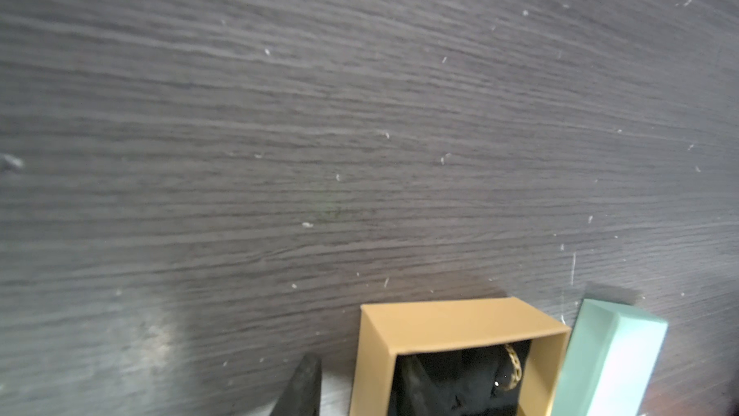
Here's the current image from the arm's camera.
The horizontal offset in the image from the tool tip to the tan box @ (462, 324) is 0.036 meters right.
